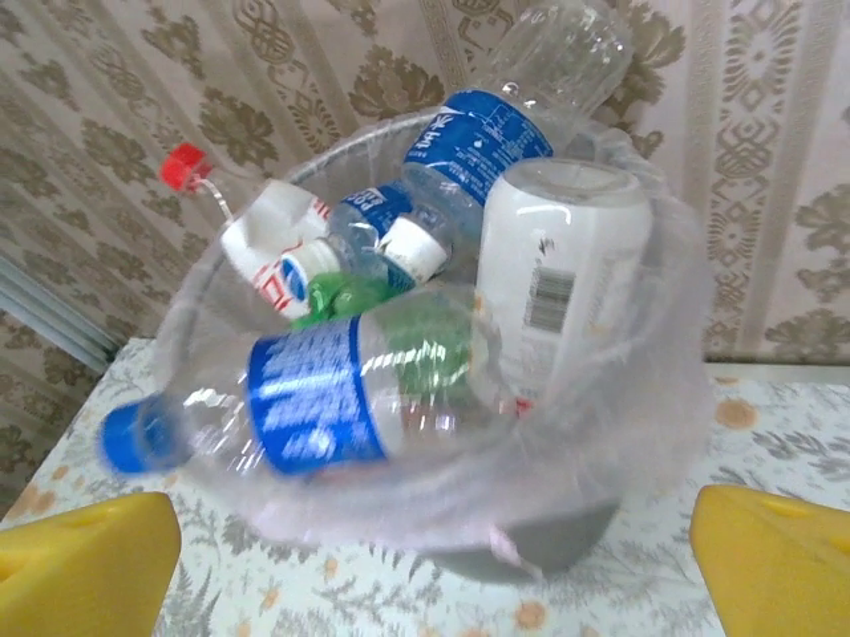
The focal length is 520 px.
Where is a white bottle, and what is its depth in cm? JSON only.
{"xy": [550, 267], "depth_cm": 20.1}
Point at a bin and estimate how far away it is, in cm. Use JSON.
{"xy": [573, 535], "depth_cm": 35.2}
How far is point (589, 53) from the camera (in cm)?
27.7
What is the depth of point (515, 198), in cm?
20.0
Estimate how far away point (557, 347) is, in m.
0.210
